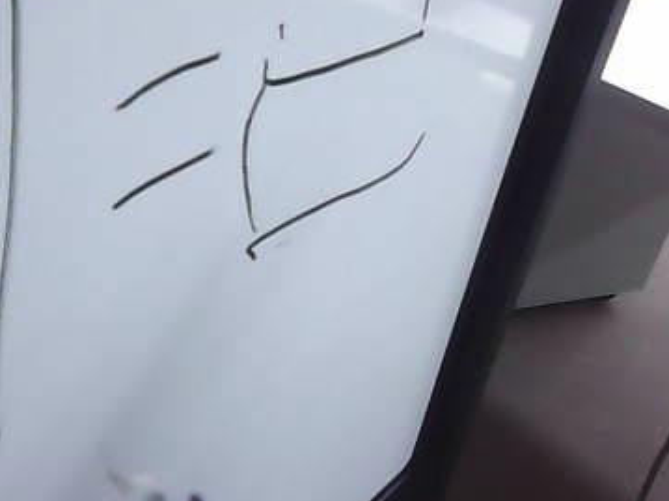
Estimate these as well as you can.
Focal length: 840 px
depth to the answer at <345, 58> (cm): 25.1
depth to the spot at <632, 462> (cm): 150.8
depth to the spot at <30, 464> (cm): 22.9
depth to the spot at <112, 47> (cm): 17.6
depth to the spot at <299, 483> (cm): 40.6
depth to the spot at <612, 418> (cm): 158.2
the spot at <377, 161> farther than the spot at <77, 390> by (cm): 7.5
